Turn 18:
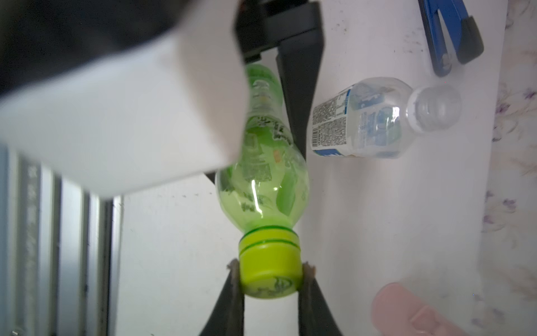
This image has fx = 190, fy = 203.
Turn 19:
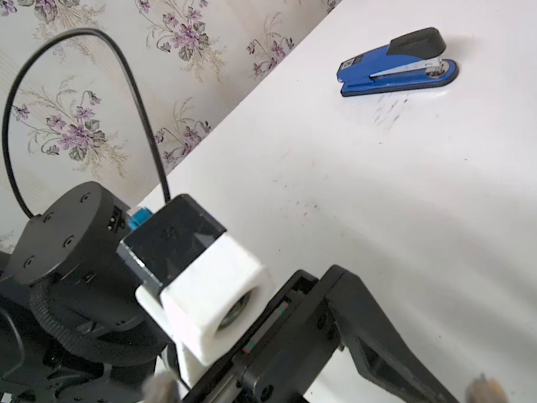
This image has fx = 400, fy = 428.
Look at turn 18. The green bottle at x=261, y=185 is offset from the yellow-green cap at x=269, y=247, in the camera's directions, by 4 millimeters left, 24 millimeters up and 12 millimeters forward.
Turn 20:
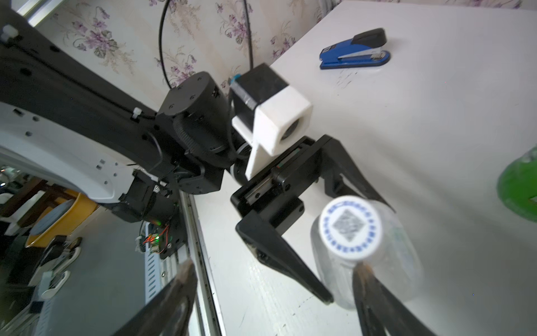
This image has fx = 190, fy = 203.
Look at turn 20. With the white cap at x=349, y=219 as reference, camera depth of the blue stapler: farther.
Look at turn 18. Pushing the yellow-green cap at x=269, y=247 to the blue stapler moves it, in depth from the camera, farther
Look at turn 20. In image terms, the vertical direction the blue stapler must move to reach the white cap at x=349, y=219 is down.
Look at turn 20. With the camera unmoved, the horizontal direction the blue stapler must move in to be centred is left.
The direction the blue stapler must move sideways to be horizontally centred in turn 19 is left.
